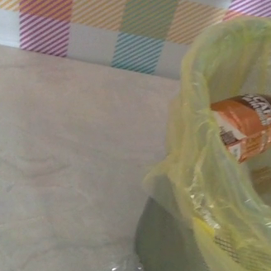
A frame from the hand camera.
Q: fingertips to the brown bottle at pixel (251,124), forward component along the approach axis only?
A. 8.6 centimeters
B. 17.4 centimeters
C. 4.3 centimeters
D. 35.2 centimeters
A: B
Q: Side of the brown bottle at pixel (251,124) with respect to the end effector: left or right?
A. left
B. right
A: B
